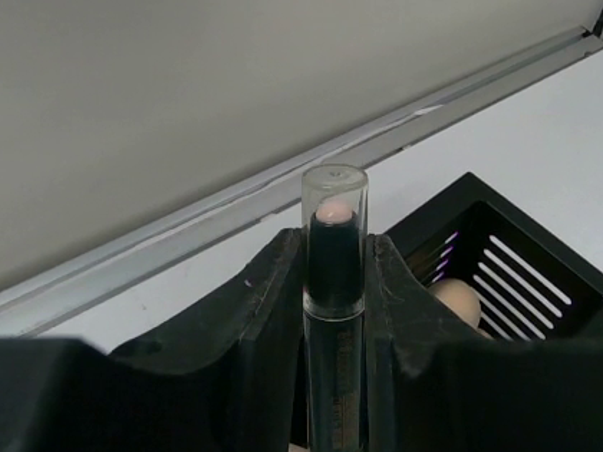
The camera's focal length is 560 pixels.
The black slotted box @ (553, 290) is positioned to the gripper's right.
To be level with the black slotted box @ (553, 290), the gripper must still advance 5.2 centimetres.
